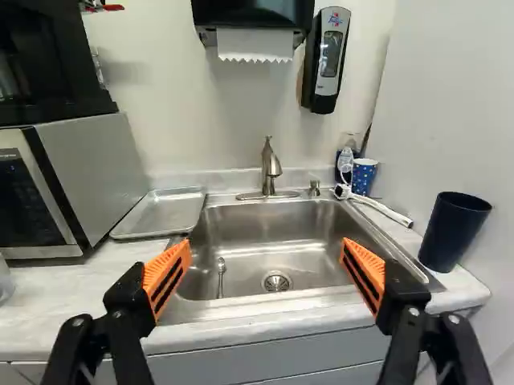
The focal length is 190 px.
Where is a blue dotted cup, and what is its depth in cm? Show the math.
Location: (363, 179)
Endpoints: (352, 175), (374, 178)
Apparent span = sqrt((374 - 352)^2 + (178 - 175)^2) = 22 px
True span ≈ 8.0 cm
Depth = focal length * true span / apparent span = 190 * 8.0 / 22 = 69.1 cm
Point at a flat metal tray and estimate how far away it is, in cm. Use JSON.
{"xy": [161, 213], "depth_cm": 68.7}
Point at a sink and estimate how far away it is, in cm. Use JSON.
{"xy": [305, 228], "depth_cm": 80.3}
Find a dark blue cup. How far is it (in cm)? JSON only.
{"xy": [454, 233], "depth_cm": 37.8}
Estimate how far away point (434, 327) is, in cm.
10.1
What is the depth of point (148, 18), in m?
0.580
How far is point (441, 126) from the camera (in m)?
0.478
